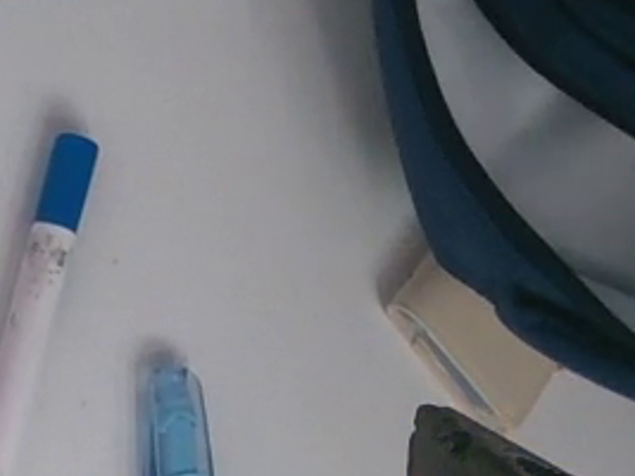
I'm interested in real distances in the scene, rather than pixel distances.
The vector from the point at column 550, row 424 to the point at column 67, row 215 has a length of 237mm.
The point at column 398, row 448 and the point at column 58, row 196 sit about 171mm from each other.
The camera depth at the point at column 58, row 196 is 323mm.
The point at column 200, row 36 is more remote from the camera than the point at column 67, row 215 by 50mm.
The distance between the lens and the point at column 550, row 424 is 455mm.
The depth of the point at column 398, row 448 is 407mm.
